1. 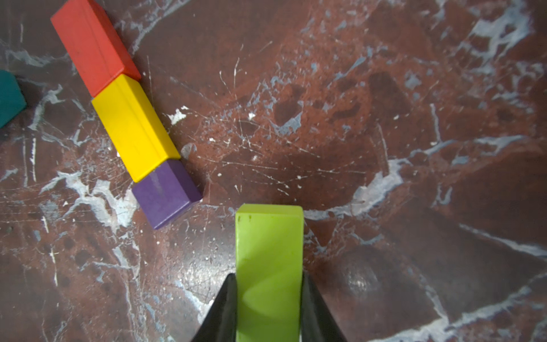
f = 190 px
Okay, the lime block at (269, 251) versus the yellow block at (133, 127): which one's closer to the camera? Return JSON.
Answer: {"answer": "lime block"}
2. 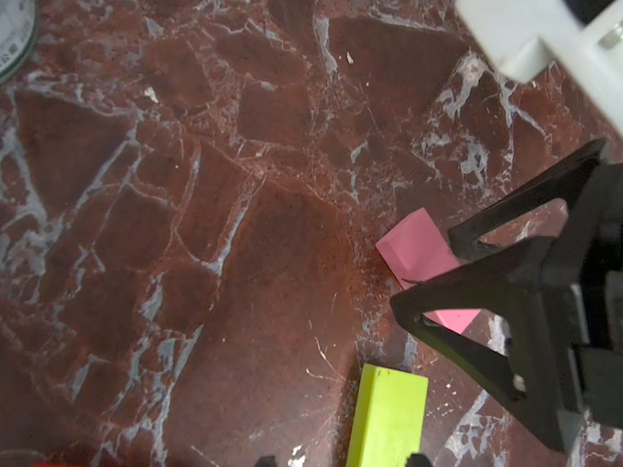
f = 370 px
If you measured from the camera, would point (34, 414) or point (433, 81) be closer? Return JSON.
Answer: {"answer": "point (34, 414)"}
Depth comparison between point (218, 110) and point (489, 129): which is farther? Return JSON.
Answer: {"answer": "point (489, 129)"}
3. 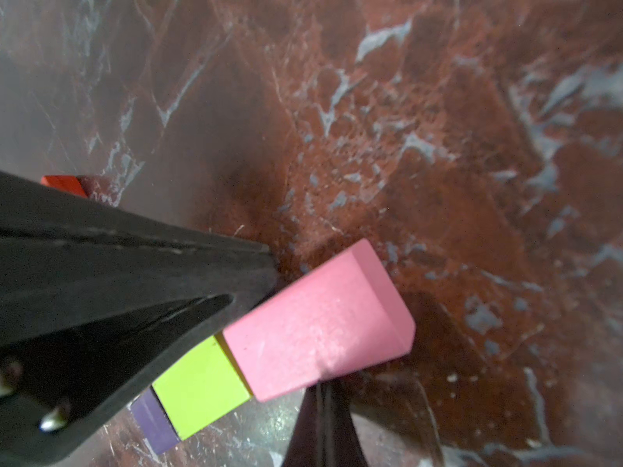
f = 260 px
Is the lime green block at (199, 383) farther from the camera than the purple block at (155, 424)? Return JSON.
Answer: {"answer": false}
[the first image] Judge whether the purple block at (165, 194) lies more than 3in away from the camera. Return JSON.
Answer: {"answer": true}
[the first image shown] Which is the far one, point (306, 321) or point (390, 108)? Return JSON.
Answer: {"answer": "point (390, 108)"}
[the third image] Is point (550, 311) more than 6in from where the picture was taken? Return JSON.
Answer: {"answer": false}
